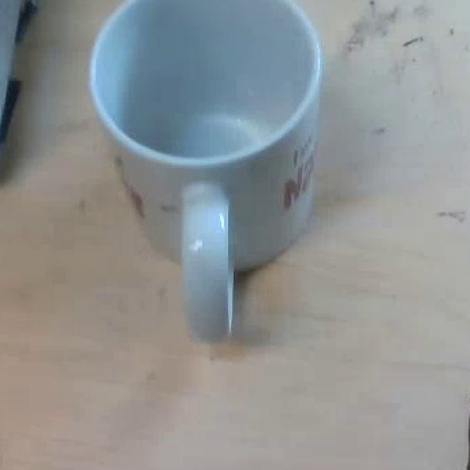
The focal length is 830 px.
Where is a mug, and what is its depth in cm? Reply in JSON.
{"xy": [206, 67], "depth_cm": 34.8}
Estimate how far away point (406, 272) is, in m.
0.361
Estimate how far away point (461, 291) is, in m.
0.356
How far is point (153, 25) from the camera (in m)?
0.317
